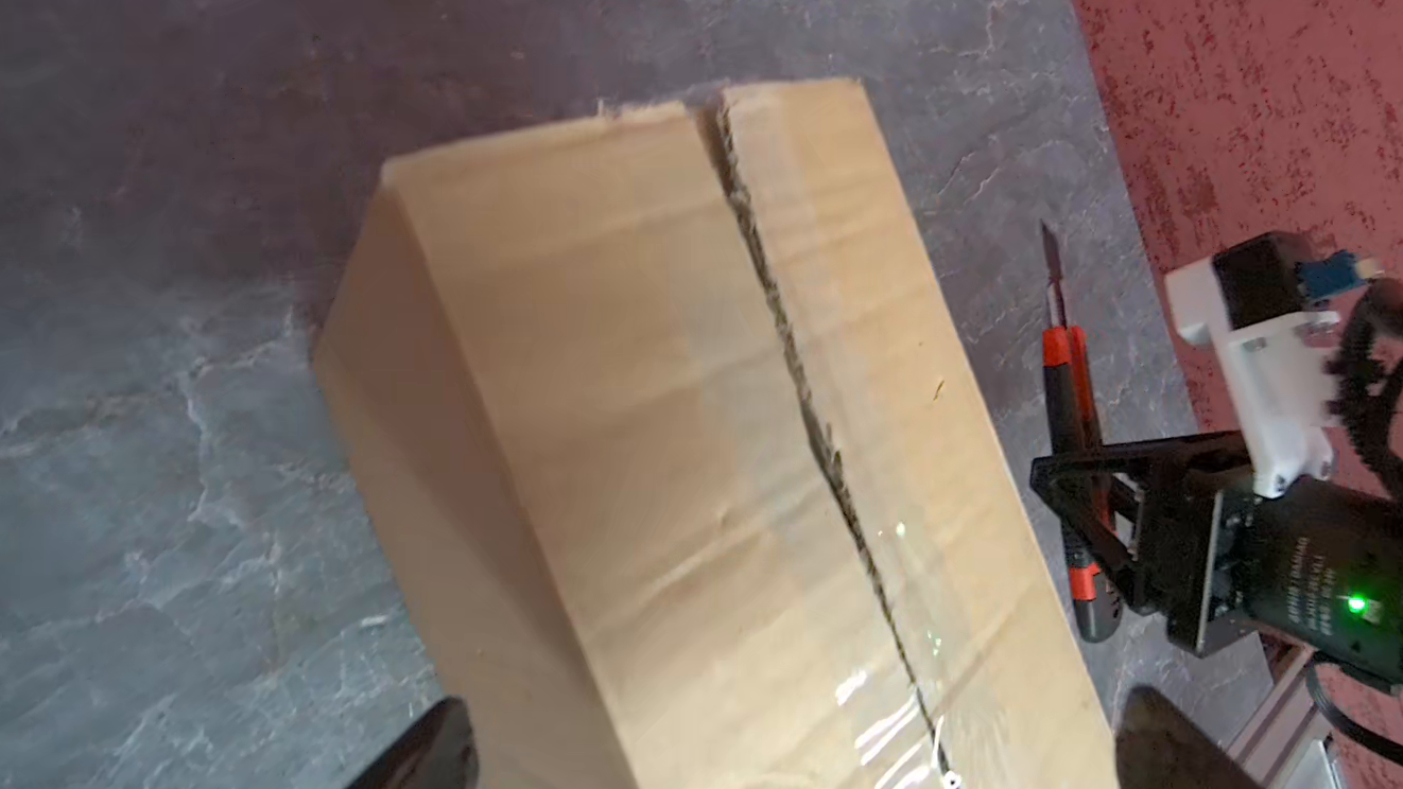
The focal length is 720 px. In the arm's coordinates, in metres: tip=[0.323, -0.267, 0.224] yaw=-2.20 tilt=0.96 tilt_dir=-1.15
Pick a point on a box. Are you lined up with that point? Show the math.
Box: pixel (659, 415)
Where the gripper would land if lowered vertically: (632, 693)
Gap right in the picture ≈ 0.001 m
Gap up in the picture ≈ 0.049 m
Picture right, in the arm's axes = (cos(yaw), sin(yaw)) = (cos(-2.20), sin(-2.20)) = (-0.589, -0.808)
Picture up, in the arm's axes = (-sin(yaw), cos(yaw)) = (0.808, -0.589)
Move = gap right * picture right + gap up * picture up = 0.001 * (-0.589, -0.808) + 0.049 * (0.808, -0.589) = (0.039, -0.030) m
Target = tip + move = (0.323, -0.267) + (0.039, -0.030) = (0.362, -0.297) m
Distance to move = sqrt(0.039^2 + (-0.030)^2) = 0.049 m
Lined up (within 0.02 m)? 0.049 >= 0.02, so no
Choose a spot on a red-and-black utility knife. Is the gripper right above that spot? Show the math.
Red-and-black utility knife: pixel (1070, 388)
Where the gripper would land if lowered vertically: (632, 693)
Gap right in the picture ≈ 0.245 m
Gap up in the picture ≈ 0.100 m
Picture right, in the arm's axes = (cos(yaw), sin(yaw)) = (cos(-2.20), sin(-2.20)) = (-0.589, -0.808)
Picture up, in the arm's axes = (-sin(yaw), cos(yaw)) = (0.808, -0.589)
Move = gap right * picture right + gap up * picture up = 0.245 * (-0.589, -0.808) + 0.100 * (0.808, -0.589) = (-0.064, -0.257) m
Target = tip + move = (0.323, -0.267) + (-0.064, -0.257) = (0.259, -0.524) m
Distance to move = sqrt((-0.064)^2 + (-0.257)^2) = 0.265 m
Lined up (within 0.02 m)? 0.265 >= 0.02, so no
